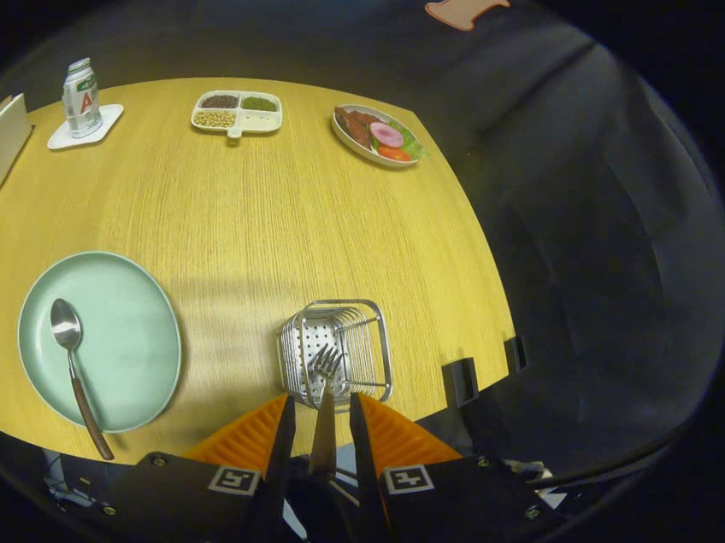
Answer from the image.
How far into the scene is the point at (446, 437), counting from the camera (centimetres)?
roughly 109.8 centimetres
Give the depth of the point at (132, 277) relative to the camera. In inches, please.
roughly 8.1 inches
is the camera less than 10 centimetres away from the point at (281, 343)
no
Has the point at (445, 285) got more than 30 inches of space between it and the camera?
no
